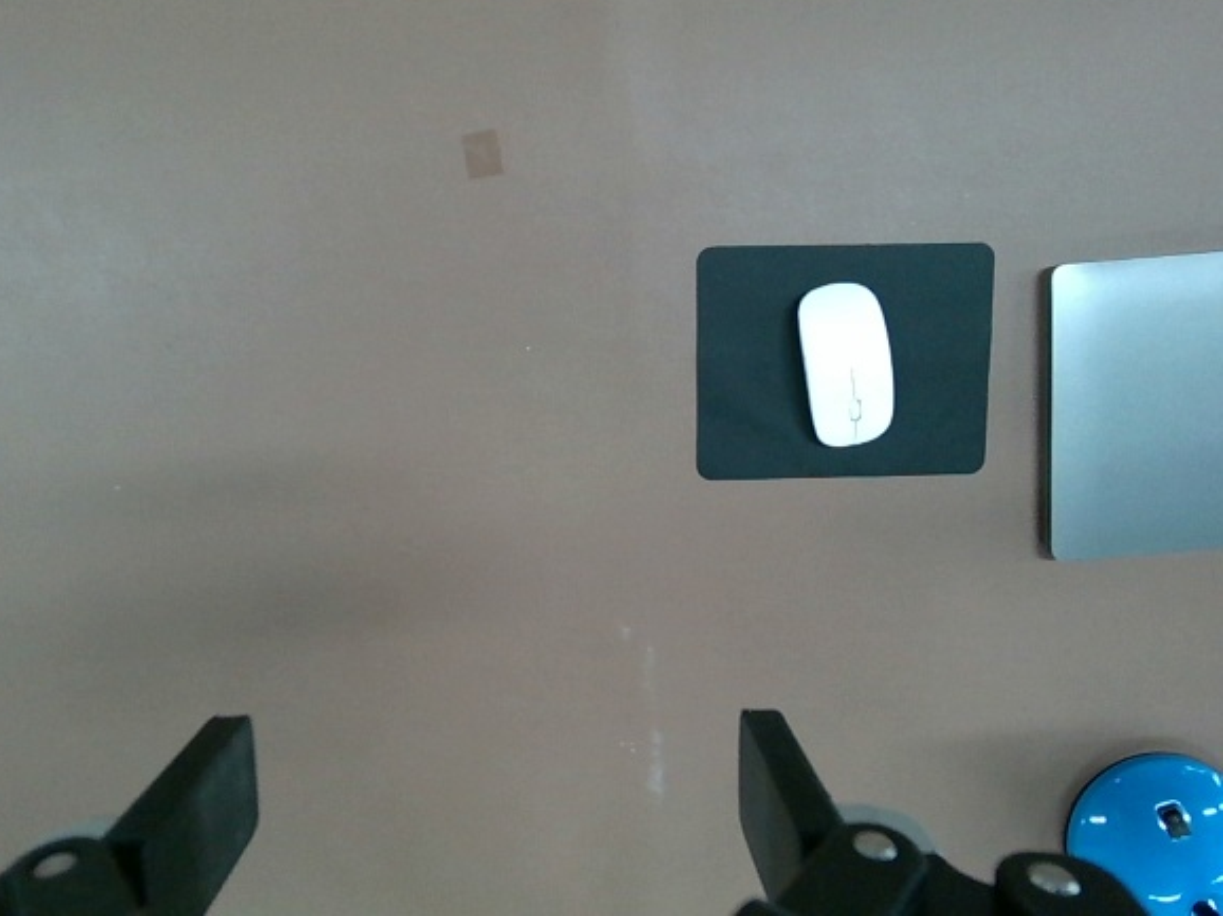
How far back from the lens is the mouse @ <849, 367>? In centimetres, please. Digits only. 56.6
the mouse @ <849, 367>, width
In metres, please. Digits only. 0.060
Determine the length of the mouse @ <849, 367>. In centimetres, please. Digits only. 11.1
